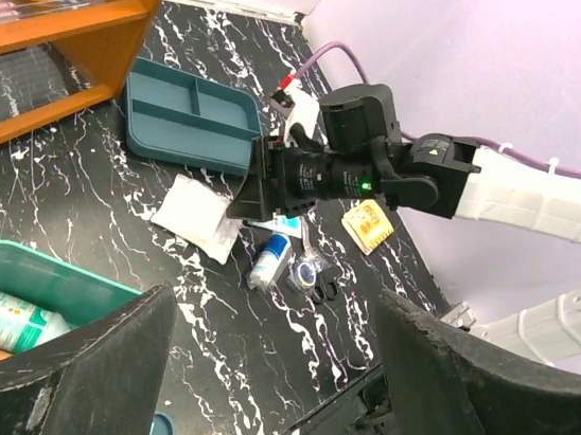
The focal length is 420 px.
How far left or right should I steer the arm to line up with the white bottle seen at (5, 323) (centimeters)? 22.8 centimeters to the left
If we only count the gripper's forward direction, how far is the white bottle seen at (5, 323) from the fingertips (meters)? 0.087 meters
